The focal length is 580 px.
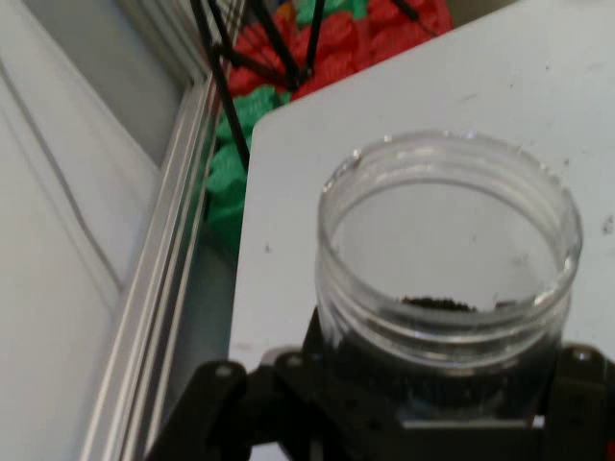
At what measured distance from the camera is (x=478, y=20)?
772 millimetres

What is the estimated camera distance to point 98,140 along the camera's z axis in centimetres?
84.1

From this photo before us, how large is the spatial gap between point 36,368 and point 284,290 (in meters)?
0.28

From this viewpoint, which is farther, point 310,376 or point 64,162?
point 64,162

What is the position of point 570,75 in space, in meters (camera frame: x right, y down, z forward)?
(0.274, -0.162, 0.614)

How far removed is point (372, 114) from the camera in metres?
0.74

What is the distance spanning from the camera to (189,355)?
2.765ft

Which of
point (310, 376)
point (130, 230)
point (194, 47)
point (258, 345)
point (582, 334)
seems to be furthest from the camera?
point (194, 47)

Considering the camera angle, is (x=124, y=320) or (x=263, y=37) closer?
(x=124, y=320)

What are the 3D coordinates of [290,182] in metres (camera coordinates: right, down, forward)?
(-0.021, -0.059, 0.718)

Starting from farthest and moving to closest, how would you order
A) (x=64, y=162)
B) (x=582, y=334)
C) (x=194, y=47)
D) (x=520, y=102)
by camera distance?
(x=194, y=47), (x=64, y=162), (x=520, y=102), (x=582, y=334)

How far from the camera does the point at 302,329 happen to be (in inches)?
21.61

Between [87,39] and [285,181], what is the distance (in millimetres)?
410

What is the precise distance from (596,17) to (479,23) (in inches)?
5.87

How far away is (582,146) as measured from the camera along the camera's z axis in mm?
539

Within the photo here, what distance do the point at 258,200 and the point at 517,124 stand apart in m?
0.31

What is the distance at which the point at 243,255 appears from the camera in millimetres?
664

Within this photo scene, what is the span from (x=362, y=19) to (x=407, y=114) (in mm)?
494

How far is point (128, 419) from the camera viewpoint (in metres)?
0.60

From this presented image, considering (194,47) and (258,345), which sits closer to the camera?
(258,345)

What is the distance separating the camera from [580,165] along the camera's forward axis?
525 millimetres

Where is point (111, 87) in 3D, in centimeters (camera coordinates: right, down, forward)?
(-30.5, -22.3, 91.3)

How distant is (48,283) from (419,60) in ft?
1.76
